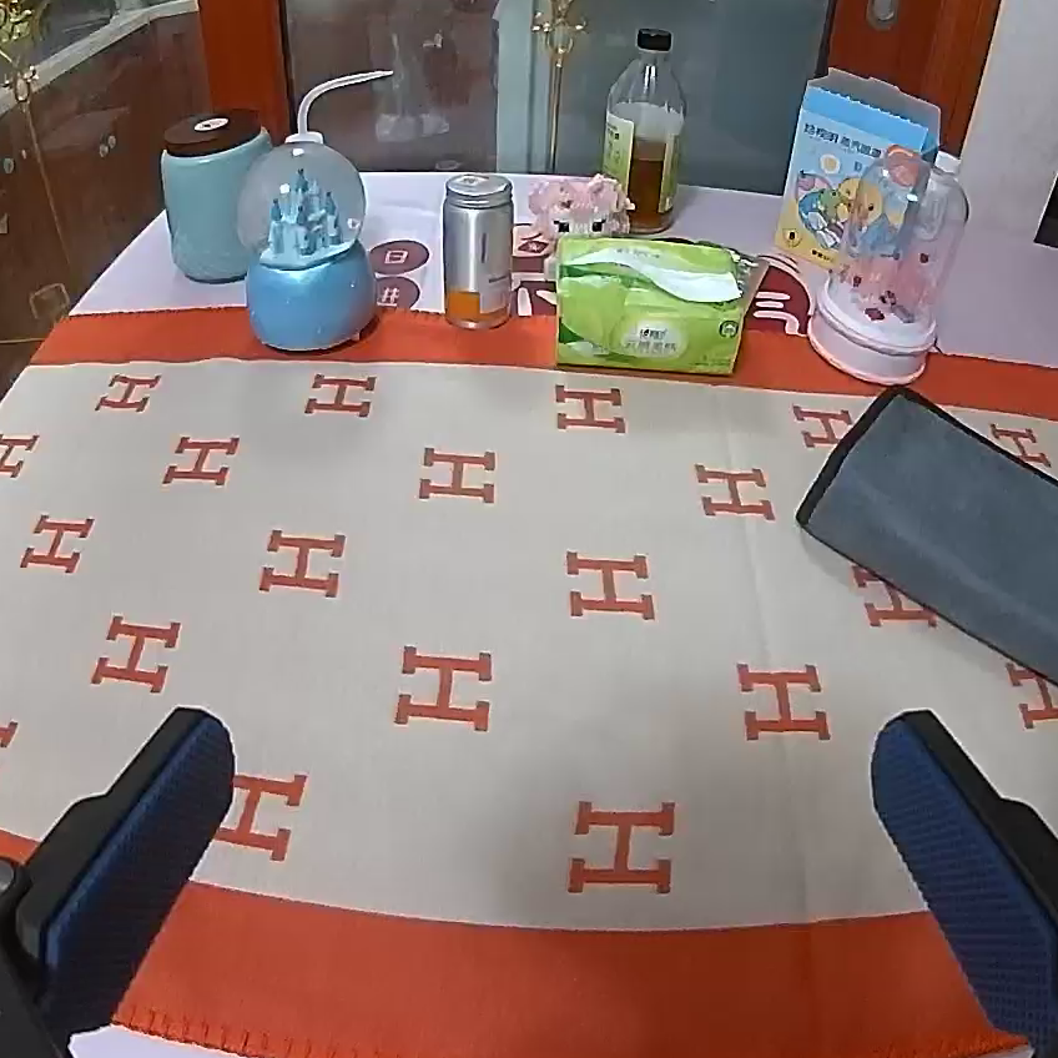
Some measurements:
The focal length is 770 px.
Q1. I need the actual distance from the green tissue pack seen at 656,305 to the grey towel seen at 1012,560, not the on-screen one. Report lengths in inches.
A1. 11.8 inches

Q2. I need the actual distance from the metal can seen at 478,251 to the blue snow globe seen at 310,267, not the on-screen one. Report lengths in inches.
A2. 4.9 inches

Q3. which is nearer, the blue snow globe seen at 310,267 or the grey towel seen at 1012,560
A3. The grey towel

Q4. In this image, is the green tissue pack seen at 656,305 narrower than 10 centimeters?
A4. No

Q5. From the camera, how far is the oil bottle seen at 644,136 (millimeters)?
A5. 642 millimeters

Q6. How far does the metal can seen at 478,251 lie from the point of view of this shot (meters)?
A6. 0.547 meters

